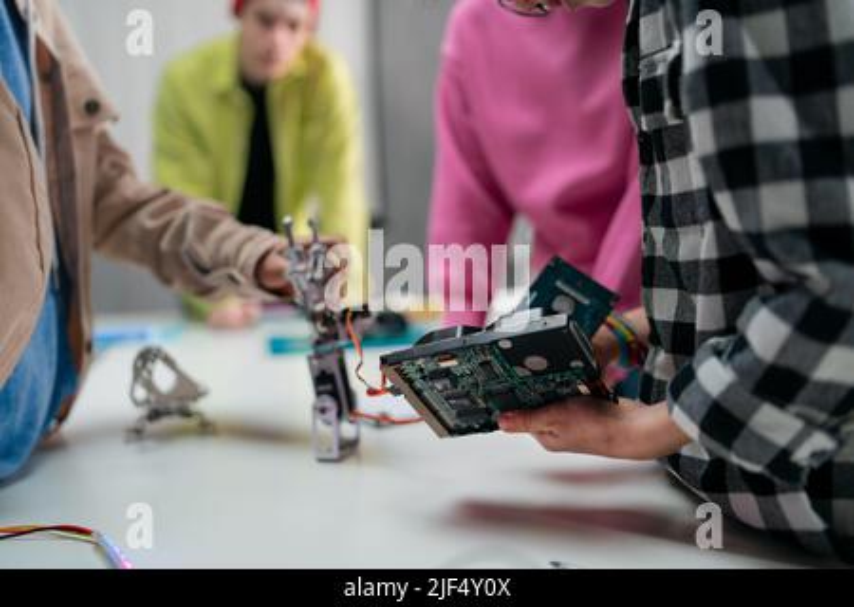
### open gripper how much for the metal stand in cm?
9cm

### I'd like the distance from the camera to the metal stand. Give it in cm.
148cm

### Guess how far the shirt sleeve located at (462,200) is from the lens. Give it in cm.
171cm

